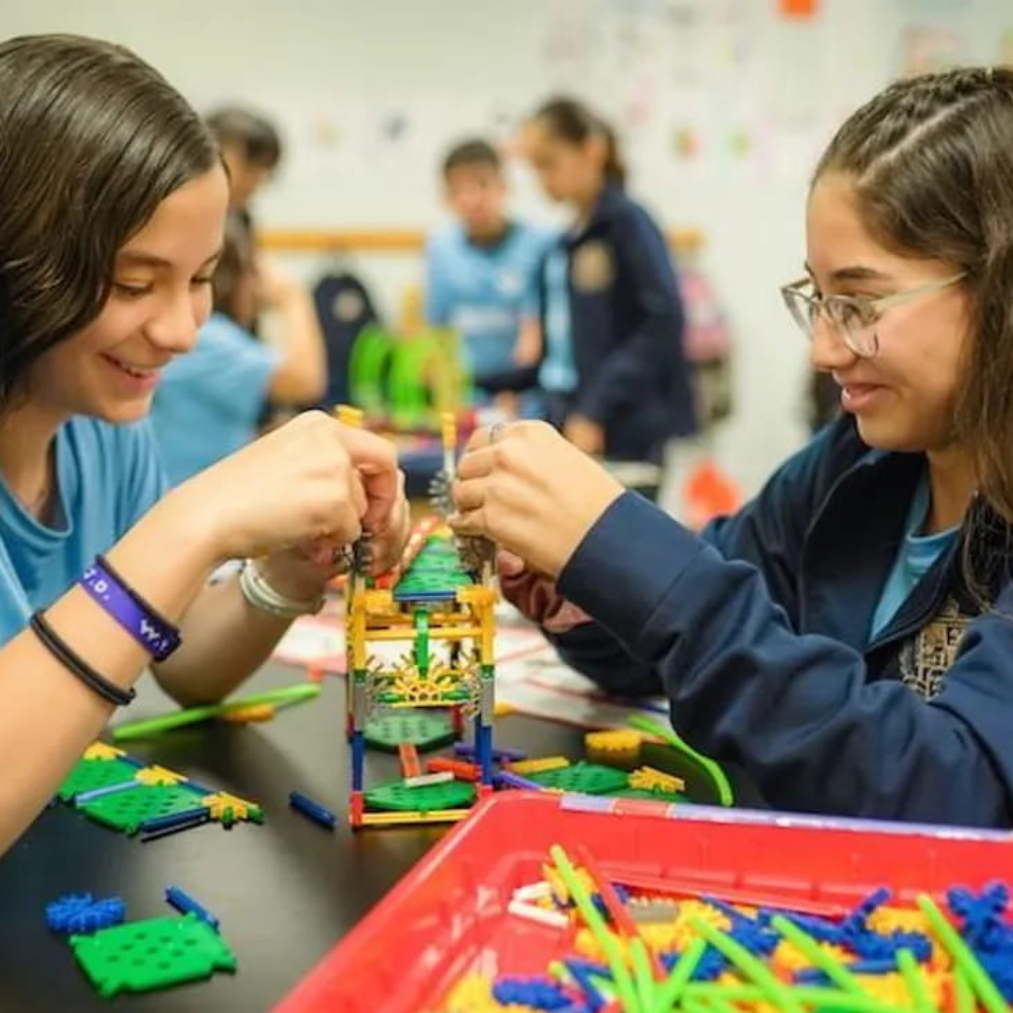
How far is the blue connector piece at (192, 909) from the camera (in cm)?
75.7
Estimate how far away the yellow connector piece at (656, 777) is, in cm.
94.1
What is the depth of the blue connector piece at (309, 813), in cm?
89.6
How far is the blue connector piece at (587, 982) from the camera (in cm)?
61.4
